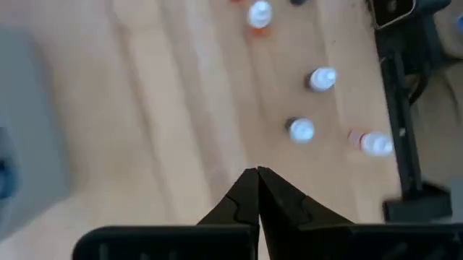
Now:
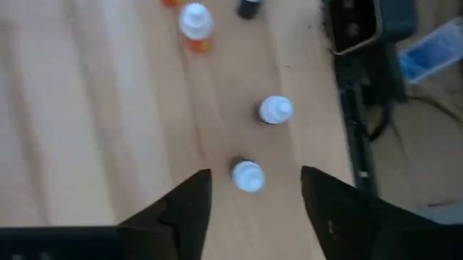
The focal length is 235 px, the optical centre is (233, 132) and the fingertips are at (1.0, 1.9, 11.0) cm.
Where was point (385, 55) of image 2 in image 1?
[422, 26]
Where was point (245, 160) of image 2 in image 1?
[299, 118]
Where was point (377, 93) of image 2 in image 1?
[415, 60]
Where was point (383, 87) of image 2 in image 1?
[420, 54]
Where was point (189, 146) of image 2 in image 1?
[254, 112]
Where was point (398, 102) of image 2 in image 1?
[432, 67]
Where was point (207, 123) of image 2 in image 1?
[267, 93]
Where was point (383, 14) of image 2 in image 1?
out of view
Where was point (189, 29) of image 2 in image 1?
[255, 20]
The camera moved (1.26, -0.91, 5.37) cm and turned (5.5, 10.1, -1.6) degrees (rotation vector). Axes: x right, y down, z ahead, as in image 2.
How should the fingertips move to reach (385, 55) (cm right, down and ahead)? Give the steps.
Same point in image 1: (422, 26)
Lens distortion: small
Corrected for the turn = (422, 26) rotated by (-5.5, -10.1, 1.6) degrees = (359, 66)
Disparity in x = 359 - 385 = -26 px
Pixels from centre = 359 - 233 = 126 px
Depth = (focal length * move right - pixels from centre * move ahead) / disparity = (235 * 1.26 - 126 * 5.37) / (-26) = (296.1 - 676.62) / (-26) = -380.52 / (-26) = 14.6 cm
Right of the camera = (x - centre x) * depth / focal length = (385 - 233) * 14.6 / 235 = 9.4 cm
Down from the camera = (y - centre y) * depth / focal length = (55 - 132) * 14.6 / 235 = -4.8 cm
From the fingertips = (right, down, depth) - fingertips = (9.4, -4.8, 14.6) - (1.0, 1.9, 11.0) = (8.4, -6.7, 3.6) cm
Is that point where the fingertips would close? no
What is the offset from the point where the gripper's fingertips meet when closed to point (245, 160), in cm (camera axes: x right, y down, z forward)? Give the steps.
Same point in image 1: (299, 118)
Lens distortion: small
Corrected for the turn = (299, 118) rotated by (-5.5, -10.1, 1.6) degrees = (256, 142)
Disparity in y = 142 - 160 = -18 px
Pixels from centre = 142 - 132 = 10 px
Depth = (focal length * move down - pixels from centre * move ahead) / disparity = (235 * (-0.91) - 10 * 5.37) / (-18) = (-213.85 - 53.7) / (-18) = -267.55 / (-18) = 14.9 cm
Right of the camera = (x - centre x) * depth / focal length = (245 - 233) * 14.9 / 235 = 0.8 cm
Down from the camera = (y - centre y) * depth / focal length = (160 - 132) * 14.9 / 235 = 1.8 cm
From the fingertips = (right, down, depth) - fingertips = (0.8, 1.8, 14.9) - (1.0, 1.9, 11.0) = (-0.2, -0.1, 3.9) cm
Is that point where the fingertips would close? no
